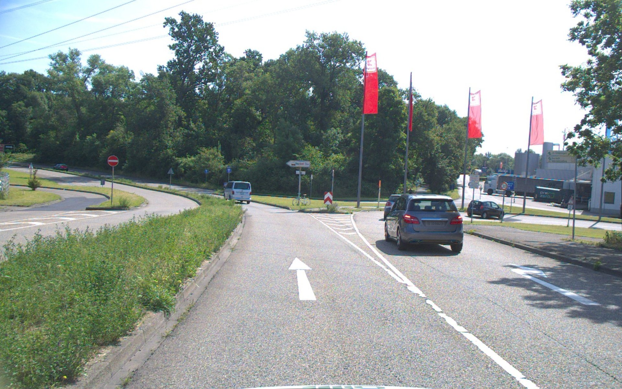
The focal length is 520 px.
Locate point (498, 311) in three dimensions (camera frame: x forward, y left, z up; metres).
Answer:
(7.01, -2.45, -1.53)

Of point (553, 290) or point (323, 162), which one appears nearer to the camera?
point (553, 290)

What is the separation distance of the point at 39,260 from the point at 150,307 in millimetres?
1371

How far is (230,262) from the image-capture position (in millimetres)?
11440

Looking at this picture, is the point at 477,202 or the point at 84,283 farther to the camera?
the point at 477,202

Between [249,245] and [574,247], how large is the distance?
955 cm

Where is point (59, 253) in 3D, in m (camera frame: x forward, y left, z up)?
(6.82, 3.35, -0.77)

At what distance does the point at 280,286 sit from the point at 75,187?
232 feet

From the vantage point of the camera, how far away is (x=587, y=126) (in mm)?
16775

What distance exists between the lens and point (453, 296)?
7958 mm

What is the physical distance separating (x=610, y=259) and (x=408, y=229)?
15.9 feet

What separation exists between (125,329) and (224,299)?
2.83m

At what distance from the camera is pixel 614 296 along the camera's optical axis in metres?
8.19

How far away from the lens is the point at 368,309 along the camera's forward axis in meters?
7.15

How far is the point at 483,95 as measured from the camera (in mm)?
50692

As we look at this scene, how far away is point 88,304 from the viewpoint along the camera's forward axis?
4583mm

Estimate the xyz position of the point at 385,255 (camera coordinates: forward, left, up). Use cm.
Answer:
(1318, -175, -155)

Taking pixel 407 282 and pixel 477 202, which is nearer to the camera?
pixel 407 282

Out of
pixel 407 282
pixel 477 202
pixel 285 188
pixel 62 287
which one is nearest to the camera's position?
pixel 62 287

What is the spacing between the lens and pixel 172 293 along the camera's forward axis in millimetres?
6704

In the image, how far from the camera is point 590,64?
1433 centimetres

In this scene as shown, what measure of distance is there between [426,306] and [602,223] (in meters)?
52.3

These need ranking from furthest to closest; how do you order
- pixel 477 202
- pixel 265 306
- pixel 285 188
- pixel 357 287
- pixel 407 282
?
pixel 285 188 > pixel 477 202 > pixel 407 282 > pixel 357 287 > pixel 265 306
